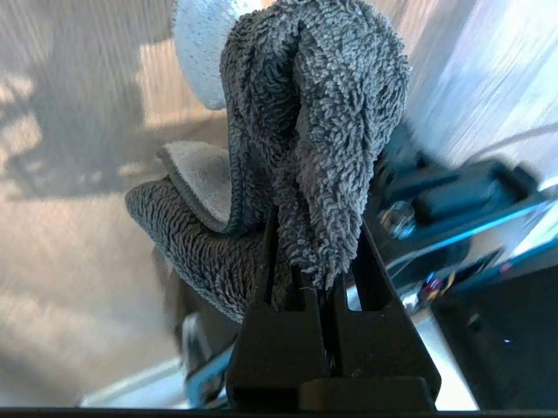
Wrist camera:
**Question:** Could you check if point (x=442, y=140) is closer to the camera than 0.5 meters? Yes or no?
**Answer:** no

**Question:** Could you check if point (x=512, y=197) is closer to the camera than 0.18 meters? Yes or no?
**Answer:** no

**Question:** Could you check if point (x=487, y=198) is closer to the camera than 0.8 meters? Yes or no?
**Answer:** yes

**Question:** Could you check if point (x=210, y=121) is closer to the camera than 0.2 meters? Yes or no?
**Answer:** no

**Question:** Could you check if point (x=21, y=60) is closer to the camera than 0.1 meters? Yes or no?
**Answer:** no

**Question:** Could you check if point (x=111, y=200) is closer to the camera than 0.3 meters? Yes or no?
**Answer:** no

